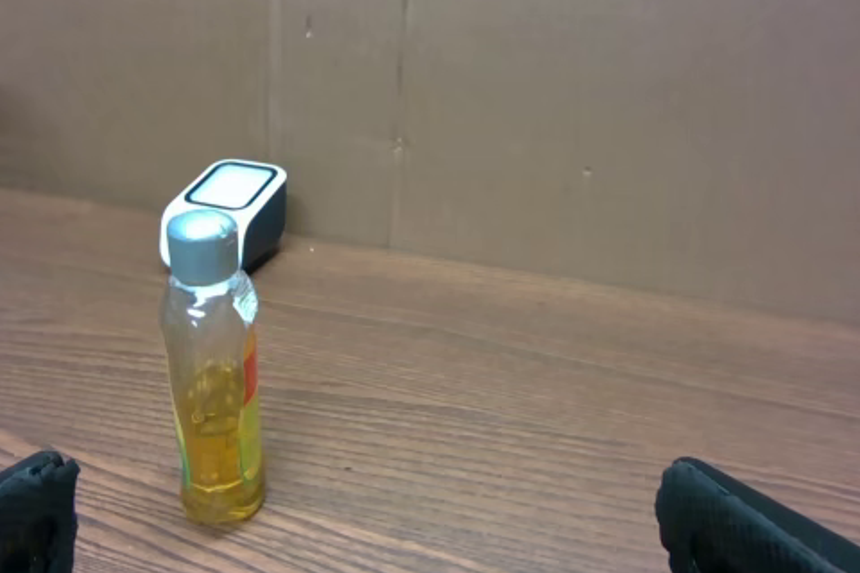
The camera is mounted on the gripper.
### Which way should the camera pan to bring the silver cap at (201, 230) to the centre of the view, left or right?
left

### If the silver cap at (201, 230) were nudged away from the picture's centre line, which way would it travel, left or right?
left

